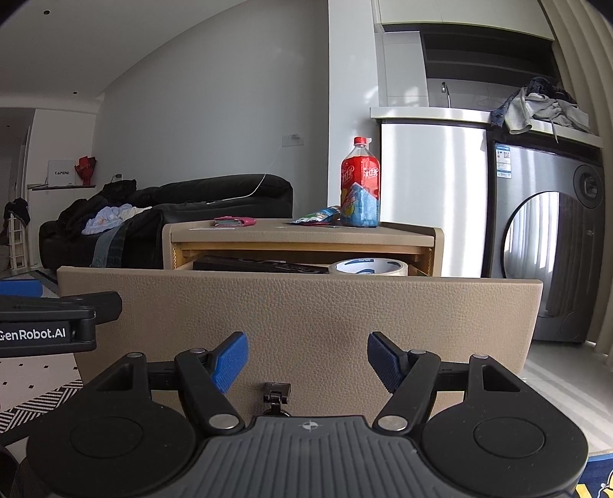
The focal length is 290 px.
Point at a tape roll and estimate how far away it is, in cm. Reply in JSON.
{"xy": [367, 266], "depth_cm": 33.4}
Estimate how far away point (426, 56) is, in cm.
122.7
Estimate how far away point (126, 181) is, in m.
2.437
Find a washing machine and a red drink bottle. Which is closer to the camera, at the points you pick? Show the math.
Washing machine: pixel (551, 245), depth ≈ 80.5 cm
Red drink bottle: pixel (360, 183), depth ≈ 58.8 cm
Comparison: 58.8 < 80.5
Answer: red drink bottle
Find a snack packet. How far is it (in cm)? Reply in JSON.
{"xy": [316, 215], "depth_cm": 66.8}
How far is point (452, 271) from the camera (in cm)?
105.5
